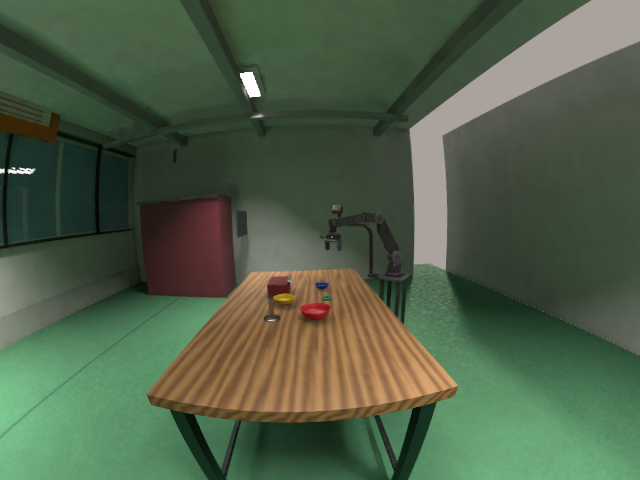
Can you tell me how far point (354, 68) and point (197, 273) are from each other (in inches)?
158.97

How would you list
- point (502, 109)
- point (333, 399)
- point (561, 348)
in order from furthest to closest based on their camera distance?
point (502, 109) > point (561, 348) > point (333, 399)

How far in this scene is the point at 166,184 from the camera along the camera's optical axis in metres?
4.61

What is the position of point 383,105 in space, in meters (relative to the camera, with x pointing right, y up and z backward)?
(1.100, 2.329, -3.704)

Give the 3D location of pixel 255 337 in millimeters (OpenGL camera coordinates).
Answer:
(-290, -438, -1015)

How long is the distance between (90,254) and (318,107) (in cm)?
502.6

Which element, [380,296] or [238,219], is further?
[238,219]

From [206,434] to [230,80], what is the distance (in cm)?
342.4

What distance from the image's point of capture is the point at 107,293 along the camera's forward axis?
350.7cm

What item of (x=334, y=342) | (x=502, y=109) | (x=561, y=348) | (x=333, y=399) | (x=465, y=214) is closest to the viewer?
(x=333, y=399)

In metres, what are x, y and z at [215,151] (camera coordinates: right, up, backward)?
(-2.209, 1.871, -4.623)

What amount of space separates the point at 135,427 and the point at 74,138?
4479 mm

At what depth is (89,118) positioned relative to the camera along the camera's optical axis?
96.59 inches

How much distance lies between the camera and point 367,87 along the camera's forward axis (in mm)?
3091

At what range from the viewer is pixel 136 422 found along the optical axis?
1.05m

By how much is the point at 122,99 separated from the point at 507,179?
6071mm

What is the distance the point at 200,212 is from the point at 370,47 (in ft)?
11.62

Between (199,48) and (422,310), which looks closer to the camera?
(199,48)

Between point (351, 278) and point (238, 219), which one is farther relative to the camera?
point (238, 219)

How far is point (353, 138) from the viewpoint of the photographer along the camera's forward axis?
4781 mm

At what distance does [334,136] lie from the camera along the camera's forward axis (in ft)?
15.60

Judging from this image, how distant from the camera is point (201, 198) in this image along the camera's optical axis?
3.80 meters

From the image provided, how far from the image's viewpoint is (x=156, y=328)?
2.60 metres
